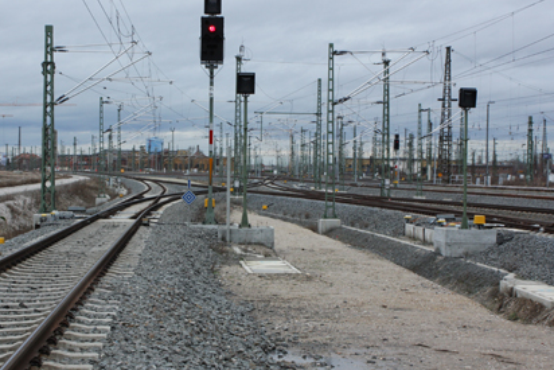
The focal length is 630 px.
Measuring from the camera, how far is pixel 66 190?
51065mm

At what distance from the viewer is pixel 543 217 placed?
26.1 metres

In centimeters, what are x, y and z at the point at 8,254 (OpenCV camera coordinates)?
(-584, 153, 1358)

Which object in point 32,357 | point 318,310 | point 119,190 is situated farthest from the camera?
point 119,190

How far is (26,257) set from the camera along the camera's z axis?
14.1 m

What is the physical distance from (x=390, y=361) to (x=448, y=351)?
115cm

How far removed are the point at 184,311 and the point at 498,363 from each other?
4520mm

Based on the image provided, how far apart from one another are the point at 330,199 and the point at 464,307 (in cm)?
2458

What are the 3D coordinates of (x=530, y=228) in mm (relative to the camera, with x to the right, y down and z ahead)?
(7970, 1356, 20320)

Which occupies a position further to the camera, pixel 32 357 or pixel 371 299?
pixel 371 299

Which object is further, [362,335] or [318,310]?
[318,310]

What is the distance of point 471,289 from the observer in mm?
15889

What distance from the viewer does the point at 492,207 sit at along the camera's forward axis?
3028 cm

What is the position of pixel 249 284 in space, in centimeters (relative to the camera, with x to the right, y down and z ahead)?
(-63, 227, 1447)

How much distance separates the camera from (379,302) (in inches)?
527

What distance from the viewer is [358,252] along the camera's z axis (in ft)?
77.2

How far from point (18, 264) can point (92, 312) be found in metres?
5.34

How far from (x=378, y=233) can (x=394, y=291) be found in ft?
37.7

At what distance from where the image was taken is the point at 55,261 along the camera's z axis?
543 inches

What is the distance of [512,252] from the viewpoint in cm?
1714

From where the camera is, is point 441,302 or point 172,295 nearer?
point 172,295

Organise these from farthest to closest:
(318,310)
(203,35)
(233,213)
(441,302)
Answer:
(233,213) → (203,35) → (441,302) → (318,310)

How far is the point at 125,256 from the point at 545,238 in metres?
10.9
